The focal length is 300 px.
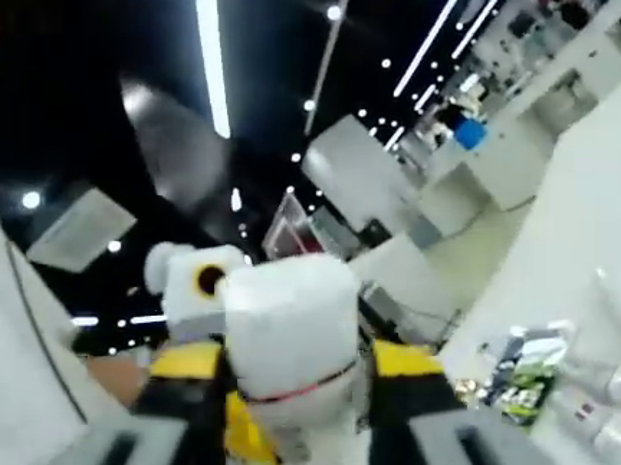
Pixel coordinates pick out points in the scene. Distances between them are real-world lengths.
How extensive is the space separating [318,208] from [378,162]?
1.667 m

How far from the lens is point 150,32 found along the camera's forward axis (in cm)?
155.3

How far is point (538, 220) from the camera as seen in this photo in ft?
1.772

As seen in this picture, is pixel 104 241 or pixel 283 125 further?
pixel 283 125

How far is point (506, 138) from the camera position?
6.892 feet

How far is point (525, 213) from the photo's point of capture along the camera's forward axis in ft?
7.332

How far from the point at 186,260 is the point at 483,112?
16.845ft

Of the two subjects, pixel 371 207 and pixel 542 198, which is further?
pixel 371 207

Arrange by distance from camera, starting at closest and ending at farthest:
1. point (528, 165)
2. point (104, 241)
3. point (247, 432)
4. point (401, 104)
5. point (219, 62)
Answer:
1. point (247, 432)
2. point (219, 62)
3. point (528, 165)
4. point (104, 241)
5. point (401, 104)

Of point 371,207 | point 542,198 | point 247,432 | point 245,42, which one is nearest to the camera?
point 247,432

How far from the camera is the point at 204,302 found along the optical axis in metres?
0.198

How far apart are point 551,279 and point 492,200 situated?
11.843 feet

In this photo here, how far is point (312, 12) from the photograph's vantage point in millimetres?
2439

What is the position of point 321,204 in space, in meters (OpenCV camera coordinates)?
(0.209, -0.541, 5.794)

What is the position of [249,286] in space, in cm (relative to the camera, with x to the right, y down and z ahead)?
(-1.8, 1.6, 8.8)

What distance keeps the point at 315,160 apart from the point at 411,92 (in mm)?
2590

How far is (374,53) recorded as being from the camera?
151.10 inches

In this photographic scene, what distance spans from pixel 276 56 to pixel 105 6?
1.885 meters

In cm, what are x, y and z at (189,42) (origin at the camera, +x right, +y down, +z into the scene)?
(-93.6, -147.7, 185.8)

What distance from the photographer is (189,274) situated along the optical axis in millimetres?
199

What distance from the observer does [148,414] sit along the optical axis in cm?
6.2

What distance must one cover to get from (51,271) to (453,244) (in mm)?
4937

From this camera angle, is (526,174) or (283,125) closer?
(526,174)
